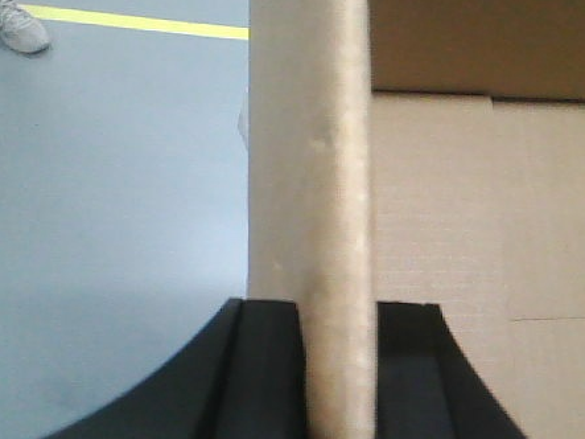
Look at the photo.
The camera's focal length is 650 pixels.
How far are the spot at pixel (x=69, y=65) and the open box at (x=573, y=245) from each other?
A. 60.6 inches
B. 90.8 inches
A
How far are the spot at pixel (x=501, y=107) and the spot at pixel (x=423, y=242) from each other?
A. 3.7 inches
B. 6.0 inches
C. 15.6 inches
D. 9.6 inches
A
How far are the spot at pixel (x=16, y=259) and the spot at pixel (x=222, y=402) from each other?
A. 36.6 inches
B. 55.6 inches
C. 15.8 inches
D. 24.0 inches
B
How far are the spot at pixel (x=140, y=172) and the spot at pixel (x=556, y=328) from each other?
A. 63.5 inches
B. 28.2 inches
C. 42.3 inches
C
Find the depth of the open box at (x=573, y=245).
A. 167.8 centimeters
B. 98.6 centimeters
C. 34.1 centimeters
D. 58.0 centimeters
C
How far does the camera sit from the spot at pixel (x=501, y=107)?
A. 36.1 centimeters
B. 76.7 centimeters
A
